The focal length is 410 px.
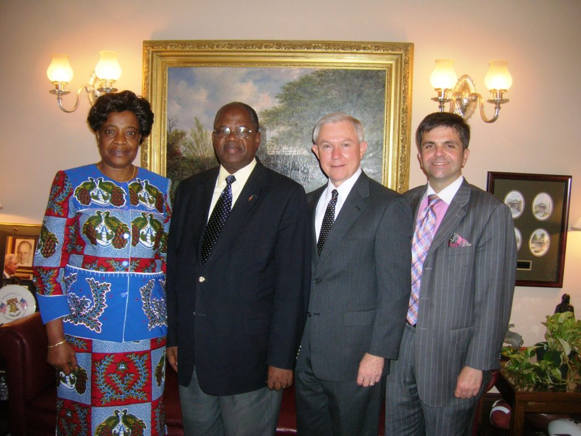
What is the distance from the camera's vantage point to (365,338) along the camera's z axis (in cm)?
164

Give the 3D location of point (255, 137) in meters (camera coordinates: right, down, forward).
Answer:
(-0.15, -0.34, 1.72)

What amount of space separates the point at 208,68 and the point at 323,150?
1627 millimetres

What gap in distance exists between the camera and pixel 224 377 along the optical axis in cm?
160

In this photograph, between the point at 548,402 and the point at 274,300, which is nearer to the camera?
the point at 274,300

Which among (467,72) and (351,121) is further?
(467,72)

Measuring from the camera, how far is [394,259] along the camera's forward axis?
62.3 inches

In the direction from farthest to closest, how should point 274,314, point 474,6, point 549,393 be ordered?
point 474,6
point 549,393
point 274,314

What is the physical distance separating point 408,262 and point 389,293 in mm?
143

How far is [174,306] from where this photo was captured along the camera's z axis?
69.2 inches

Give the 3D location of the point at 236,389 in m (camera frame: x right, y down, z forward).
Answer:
(-0.21, 0.67, 1.60)

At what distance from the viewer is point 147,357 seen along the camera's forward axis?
1.71 metres

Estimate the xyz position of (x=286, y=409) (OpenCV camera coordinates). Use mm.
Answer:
(-21, 1083, 2309)

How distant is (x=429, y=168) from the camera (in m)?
1.85

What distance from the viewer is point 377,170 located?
119 inches

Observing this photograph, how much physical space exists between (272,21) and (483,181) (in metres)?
1.95

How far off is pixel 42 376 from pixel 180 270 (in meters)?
1.35

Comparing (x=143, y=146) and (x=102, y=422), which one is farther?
(x=143, y=146)

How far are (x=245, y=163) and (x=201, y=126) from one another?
57.4 inches

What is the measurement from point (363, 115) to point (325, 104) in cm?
29

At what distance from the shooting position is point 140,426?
5.60 ft

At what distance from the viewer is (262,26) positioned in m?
2.98

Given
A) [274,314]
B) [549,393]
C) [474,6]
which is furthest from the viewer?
[474,6]
